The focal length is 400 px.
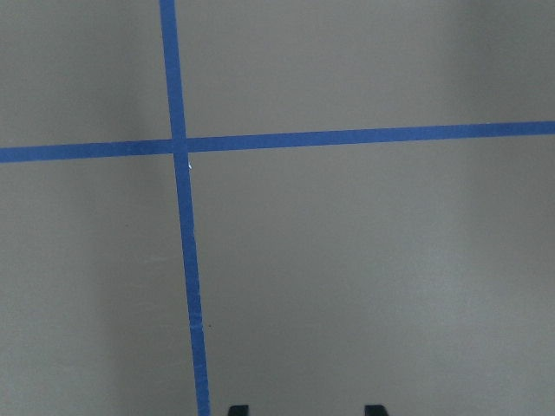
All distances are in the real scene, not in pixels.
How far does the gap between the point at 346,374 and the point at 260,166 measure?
7.26 inches

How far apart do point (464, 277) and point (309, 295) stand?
12.7cm

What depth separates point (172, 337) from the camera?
0.311 m

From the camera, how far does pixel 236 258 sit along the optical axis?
0.305 metres

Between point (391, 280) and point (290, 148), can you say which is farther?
point (391, 280)

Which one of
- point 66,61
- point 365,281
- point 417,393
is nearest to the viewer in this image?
point 66,61

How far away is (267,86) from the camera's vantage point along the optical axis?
0.934 ft

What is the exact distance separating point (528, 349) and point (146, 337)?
0.316 meters

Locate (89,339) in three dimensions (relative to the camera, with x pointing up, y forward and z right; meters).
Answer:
(-0.099, 0.306, -0.143)

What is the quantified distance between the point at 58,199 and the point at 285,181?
6.41 inches

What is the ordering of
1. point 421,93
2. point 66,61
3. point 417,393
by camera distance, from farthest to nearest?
point 417,393, point 421,93, point 66,61

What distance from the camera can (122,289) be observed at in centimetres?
30.1

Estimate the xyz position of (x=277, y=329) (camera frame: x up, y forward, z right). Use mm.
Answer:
(-95, 318, 0)

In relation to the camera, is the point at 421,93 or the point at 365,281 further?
the point at 365,281

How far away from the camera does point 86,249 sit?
294mm

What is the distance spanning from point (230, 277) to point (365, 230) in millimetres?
110

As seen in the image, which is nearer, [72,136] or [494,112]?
[72,136]

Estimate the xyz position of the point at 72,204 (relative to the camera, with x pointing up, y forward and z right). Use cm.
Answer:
(0.4, 28.7, -14.7)

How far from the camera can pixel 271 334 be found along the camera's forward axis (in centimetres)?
31.8

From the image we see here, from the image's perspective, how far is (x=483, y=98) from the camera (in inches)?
11.81

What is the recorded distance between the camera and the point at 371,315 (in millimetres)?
323

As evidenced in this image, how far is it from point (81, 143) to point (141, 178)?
46 millimetres

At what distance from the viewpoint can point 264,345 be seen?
1.048 feet
